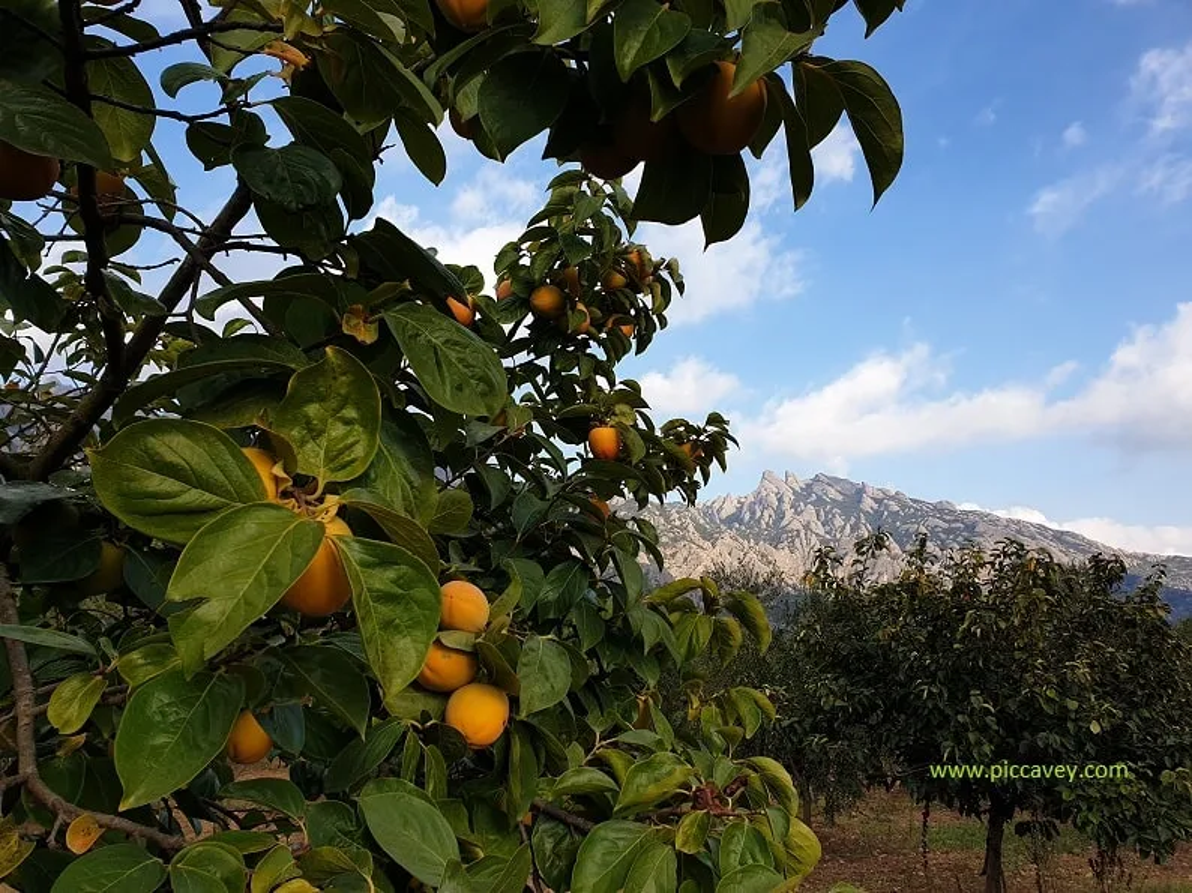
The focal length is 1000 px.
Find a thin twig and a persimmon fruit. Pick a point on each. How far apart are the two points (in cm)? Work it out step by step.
Thin twig: pixel (182, 38), depth ≈ 86.7 cm
Persimmon fruit: pixel (322, 578), depth ≈ 68.5 cm
Offset across the image ≈ 47.4 cm
Depth offset = 86.7 − 68.5 = 18.2 cm
Straight-line distance = √(offset across the image² + depth offset²) = √(47.4² + 18.2²) = 50.8 cm
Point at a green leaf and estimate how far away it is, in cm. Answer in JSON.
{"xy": [171, 478], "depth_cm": 67.1}
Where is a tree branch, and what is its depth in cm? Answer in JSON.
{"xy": [138, 342], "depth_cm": 101.8}
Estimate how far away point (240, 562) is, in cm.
61.3
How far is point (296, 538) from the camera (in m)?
0.62
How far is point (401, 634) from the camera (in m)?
0.65
